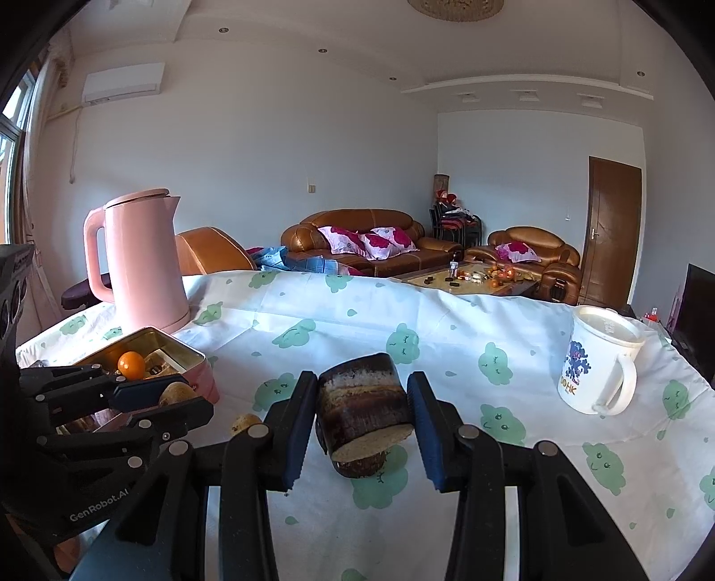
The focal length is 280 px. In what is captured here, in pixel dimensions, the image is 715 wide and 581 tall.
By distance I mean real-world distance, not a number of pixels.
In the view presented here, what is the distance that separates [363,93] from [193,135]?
225.1 cm

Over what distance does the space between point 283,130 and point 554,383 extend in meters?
3.026

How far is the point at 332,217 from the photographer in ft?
9.262

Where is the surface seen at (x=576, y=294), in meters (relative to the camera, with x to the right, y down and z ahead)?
(2.388, -0.146, 2.353)

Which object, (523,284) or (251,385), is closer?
(251,385)

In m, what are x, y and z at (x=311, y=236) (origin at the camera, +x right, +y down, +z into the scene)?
(-0.472, -0.679, 2.532)

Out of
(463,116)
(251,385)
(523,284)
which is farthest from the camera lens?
(463,116)

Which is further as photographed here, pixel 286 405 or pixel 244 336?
pixel 244 336

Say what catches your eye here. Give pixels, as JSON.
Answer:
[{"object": "mug", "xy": [597, 360]}]

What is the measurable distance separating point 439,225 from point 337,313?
12.838 feet

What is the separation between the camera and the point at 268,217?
100.77 inches

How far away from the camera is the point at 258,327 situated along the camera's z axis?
1.282 ft

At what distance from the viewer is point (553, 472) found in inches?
2.04

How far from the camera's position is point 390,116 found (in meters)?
3.216

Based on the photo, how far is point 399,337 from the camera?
0.360 meters

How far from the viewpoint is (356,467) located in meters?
0.167

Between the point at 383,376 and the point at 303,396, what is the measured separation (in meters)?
0.032

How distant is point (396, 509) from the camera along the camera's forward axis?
14.5 centimetres
